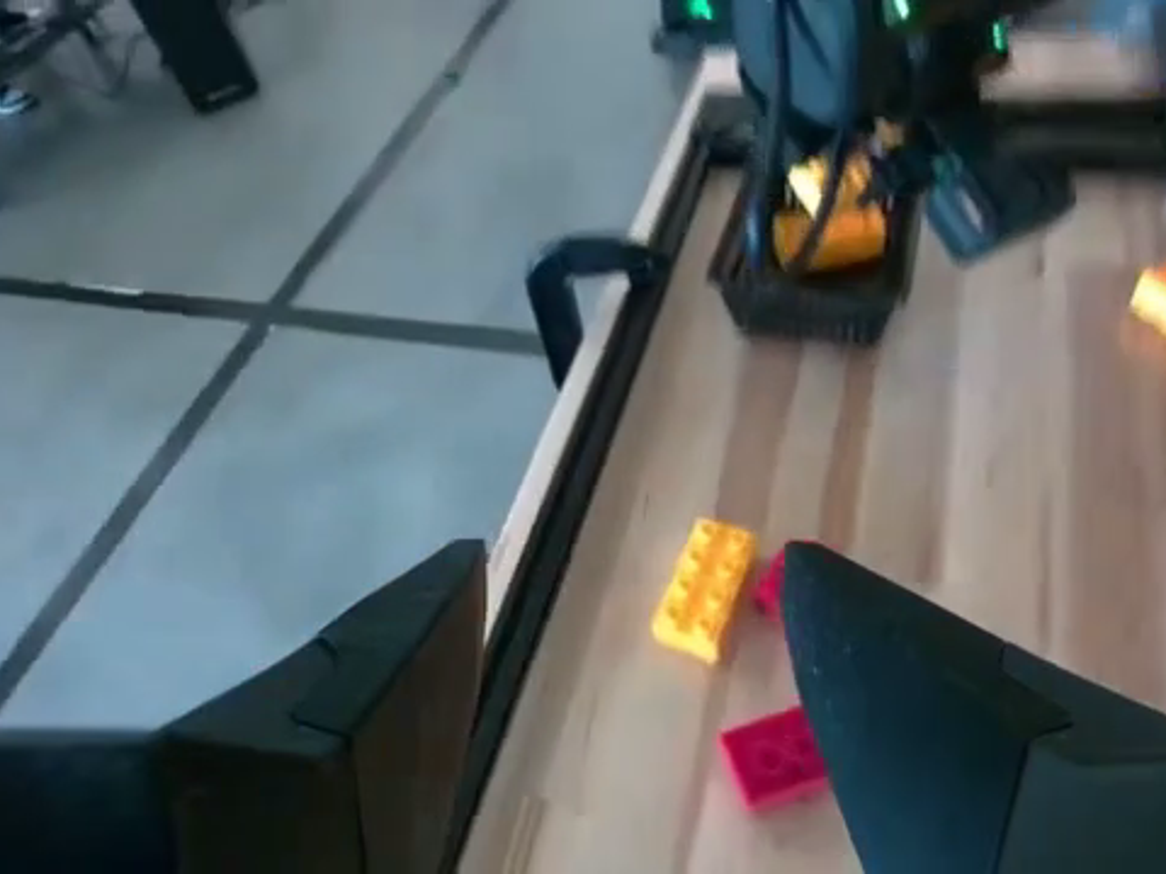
For someone facing the lens head-on, which arm, right or left, could reach the small red block at (x=768, y=748) without crossing their body?
Options: right | left
left
If the small red block at (x=768, y=748) had to be moved to sit on the centre marker, should it go left or right?
Options: right | left
left
